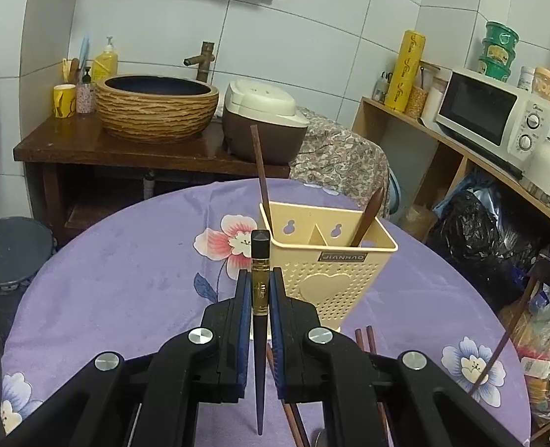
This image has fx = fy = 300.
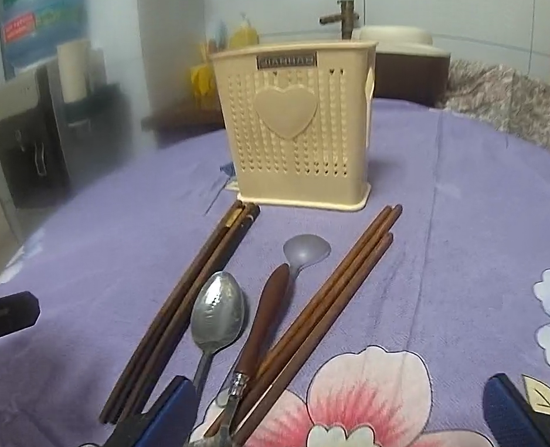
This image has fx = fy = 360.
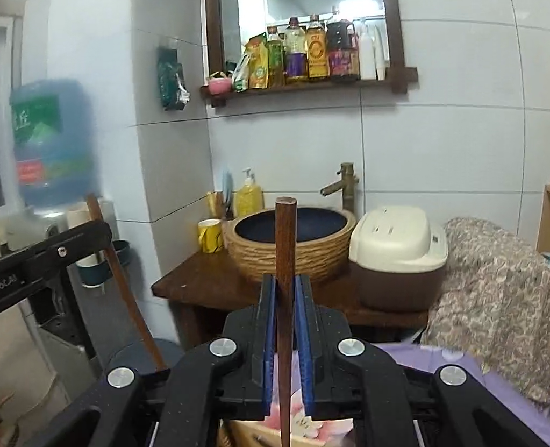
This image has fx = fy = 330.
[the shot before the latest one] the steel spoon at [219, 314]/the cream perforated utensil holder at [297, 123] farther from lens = the cream perforated utensil holder
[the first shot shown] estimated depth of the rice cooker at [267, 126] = 732 mm
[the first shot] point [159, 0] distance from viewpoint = 819 mm
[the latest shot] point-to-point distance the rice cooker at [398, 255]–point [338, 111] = 613 mm
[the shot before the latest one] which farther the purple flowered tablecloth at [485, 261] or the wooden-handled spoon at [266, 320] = the purple flowered tablecloth
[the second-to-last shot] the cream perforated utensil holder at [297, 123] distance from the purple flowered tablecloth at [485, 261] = 195 mm
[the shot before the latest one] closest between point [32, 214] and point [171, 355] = point [171, 355]
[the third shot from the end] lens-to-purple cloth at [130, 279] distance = 367 mm
